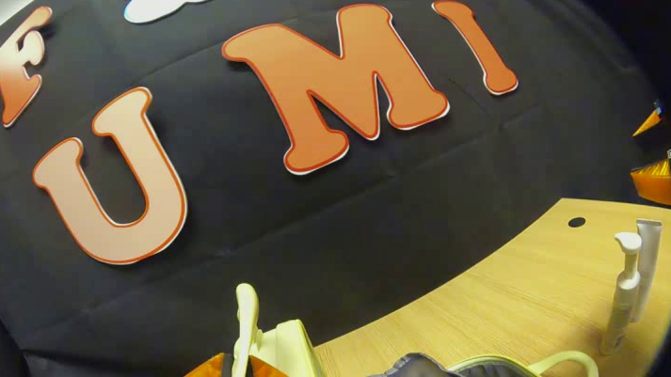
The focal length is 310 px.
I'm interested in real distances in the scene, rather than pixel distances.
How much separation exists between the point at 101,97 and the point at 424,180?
0.698m

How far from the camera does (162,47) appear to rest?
1.524 ft

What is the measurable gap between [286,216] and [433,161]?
0.352 m

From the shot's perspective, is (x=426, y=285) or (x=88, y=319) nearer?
(x=88, y=319)

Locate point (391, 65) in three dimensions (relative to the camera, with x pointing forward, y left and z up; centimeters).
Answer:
(60.0, -14.1, 29.9)

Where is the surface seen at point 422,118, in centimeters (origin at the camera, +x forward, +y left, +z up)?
(62.9, -19.7, 17.2)

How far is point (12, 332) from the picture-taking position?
13.69 inches

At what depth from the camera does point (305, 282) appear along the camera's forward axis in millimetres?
594

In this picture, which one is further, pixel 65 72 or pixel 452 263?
pixel 452 263

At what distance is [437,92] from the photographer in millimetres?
630

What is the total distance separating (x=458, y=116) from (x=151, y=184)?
2.220 ft

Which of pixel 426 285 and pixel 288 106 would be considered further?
pixel 426 285

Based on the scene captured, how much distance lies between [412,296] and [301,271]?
1.015 feet

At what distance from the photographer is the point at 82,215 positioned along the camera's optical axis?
436 millimetres

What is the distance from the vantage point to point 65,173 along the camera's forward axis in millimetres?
419

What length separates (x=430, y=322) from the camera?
625 millimetres

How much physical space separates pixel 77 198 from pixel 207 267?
1.042 ft

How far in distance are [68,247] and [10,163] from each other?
27.9 cm

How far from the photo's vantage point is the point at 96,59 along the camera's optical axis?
1.385ft

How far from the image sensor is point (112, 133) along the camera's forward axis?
44.6 centimetres

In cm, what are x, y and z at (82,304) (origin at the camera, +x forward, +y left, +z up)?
(43.5, 53.9, -28.1)
